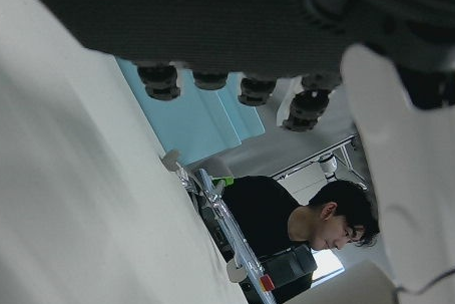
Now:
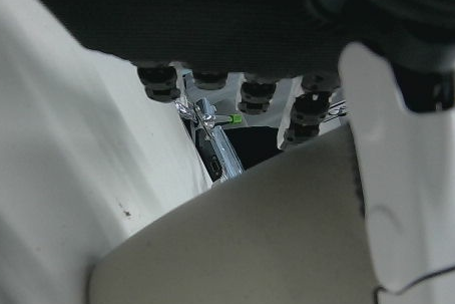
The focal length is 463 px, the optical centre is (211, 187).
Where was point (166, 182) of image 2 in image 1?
[198, 277]
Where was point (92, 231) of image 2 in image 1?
out of view
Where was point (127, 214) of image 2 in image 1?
out of view
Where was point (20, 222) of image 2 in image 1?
out of view
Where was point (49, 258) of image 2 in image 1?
out of view
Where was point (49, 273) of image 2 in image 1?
out of view
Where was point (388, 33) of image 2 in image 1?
on the gripper
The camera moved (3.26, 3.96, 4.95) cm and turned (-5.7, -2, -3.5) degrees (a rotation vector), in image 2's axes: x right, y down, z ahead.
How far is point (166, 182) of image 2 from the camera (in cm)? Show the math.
Same point in image 1: (198, 277)
Lens distortion: small
With the camera's turn undone = (198, 277) rotated by (5.7, 2, 3.5) degrees = (210, 229)
Disparity in y = 229 − 182 = 47 px
Pixels from centre = 229 − 187 = 42 px
Depth = (focal length × move down − pixels from centre × move ahead) / disparity = (463 × 3.96 − 42 × 4.95) / 47 = (1833.48 − 207.9) / 47 = 1625.58 / 47 = 34.6 cm
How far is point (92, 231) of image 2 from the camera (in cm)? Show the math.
Same point in image 1: out of view, so can't triangulate
Depth by eye ≈ 19.0 cm
